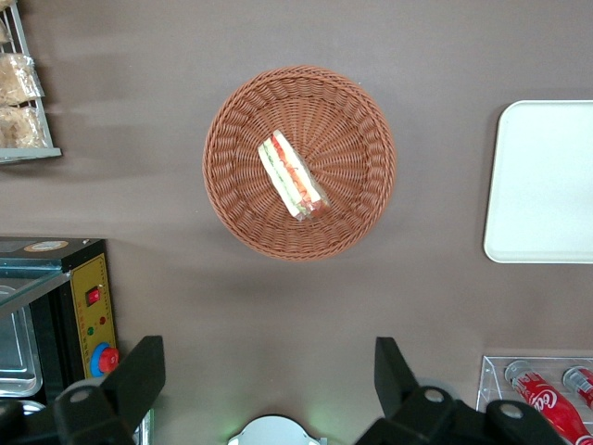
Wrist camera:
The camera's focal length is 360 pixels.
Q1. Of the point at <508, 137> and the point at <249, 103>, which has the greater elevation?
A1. The point at <249, 103> is higher.

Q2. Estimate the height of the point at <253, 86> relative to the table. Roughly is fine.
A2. It's 6 cm up.

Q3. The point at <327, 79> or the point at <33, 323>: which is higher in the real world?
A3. It's the point at <33, 323>.

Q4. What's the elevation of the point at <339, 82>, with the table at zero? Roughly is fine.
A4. It's 6 cm up.

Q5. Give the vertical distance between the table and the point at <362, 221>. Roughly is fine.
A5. Its height is 5 cm.

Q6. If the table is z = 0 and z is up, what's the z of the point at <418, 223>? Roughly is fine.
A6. It's 0 cm up.

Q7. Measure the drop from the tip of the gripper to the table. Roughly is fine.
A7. The tips are 46 cm up.

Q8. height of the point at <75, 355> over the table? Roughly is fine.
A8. It's 12 cm up.

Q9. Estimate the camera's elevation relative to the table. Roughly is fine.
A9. The camera is at 61 cm.

